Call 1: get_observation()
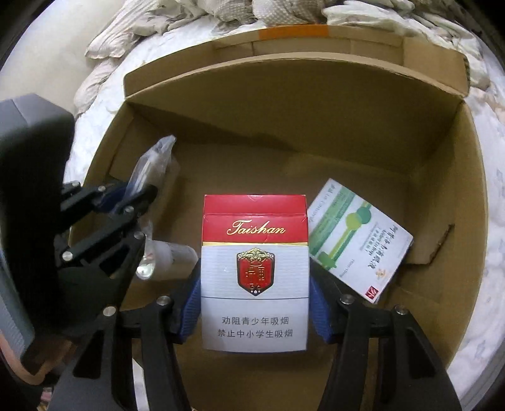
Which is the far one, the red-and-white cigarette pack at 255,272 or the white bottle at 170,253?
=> white bottle
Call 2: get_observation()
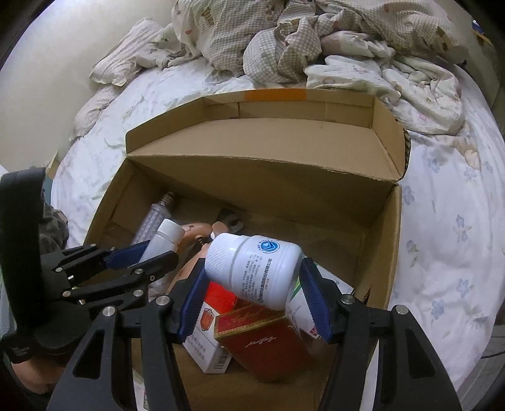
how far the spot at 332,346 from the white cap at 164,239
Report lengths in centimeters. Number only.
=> 16.9
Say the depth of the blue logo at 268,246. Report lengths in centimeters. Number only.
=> 9.7
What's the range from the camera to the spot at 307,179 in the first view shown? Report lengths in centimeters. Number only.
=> 15.8
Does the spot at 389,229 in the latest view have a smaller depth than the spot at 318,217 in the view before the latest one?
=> yes
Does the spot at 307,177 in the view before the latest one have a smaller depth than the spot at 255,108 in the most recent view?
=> yes
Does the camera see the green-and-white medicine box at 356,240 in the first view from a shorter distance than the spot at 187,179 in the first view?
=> yes
